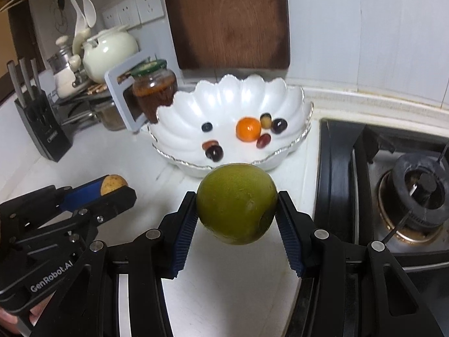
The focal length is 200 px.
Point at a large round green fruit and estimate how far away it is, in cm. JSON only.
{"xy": [236, 202], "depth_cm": 9.7}
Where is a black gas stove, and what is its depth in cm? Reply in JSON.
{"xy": [386, 202], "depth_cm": 20.5}
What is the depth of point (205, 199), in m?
0.104
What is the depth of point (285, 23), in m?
0.319
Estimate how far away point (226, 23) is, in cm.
35.8
